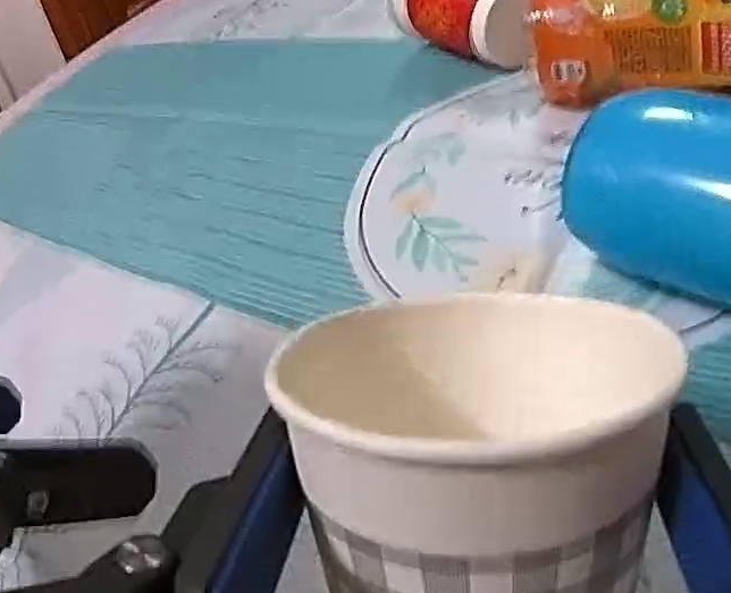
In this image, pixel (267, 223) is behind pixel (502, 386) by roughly 18.5 centimetres.
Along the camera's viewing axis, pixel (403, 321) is 12.6 centimetres out.
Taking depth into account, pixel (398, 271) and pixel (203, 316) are 8.2 centimetres apart.
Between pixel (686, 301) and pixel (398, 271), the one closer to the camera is pixel (686, 301).
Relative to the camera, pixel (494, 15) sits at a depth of 32.6 centimetres.
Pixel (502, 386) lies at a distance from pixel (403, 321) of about 2.3 centimetres.
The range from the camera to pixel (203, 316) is 27.9 centimetres.
